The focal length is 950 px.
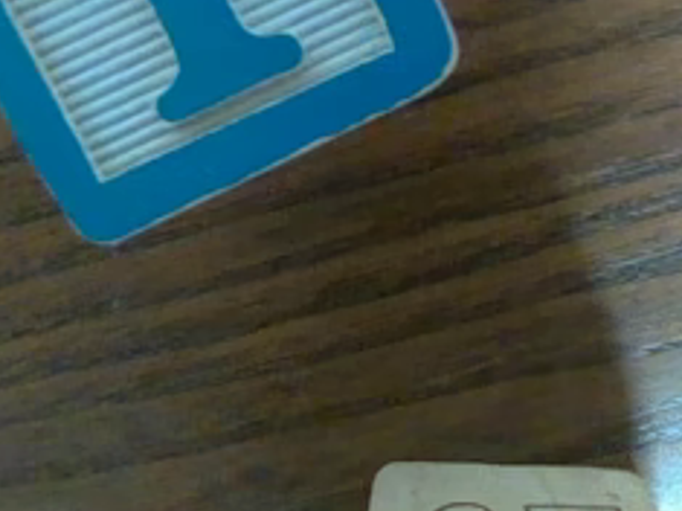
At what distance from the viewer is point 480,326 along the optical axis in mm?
100

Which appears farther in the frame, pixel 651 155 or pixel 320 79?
pixel 651 155

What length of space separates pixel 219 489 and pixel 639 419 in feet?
0.15

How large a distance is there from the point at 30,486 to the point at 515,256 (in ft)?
0.19

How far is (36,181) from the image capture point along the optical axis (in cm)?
10.1

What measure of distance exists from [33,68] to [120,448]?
0.166 ft

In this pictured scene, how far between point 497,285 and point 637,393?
0.02 metres

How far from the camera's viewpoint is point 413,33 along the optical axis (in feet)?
0.21

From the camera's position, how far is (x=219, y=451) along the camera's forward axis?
10.5cm

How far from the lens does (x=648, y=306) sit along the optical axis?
97 millimetres

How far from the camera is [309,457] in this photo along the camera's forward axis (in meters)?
0.10

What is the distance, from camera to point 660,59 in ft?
0.30

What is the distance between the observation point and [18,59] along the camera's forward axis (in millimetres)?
68

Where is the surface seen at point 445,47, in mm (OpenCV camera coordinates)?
(7, -14, 65)

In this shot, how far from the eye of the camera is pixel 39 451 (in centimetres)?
10.7

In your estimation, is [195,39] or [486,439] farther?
[486,439]

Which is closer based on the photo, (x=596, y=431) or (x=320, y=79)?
(x=320, y=79)

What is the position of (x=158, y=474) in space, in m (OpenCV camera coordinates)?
(-0.019, 0.024, 0.106)

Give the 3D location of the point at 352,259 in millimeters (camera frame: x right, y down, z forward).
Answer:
(2, 1, 100)

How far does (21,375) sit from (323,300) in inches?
1.29
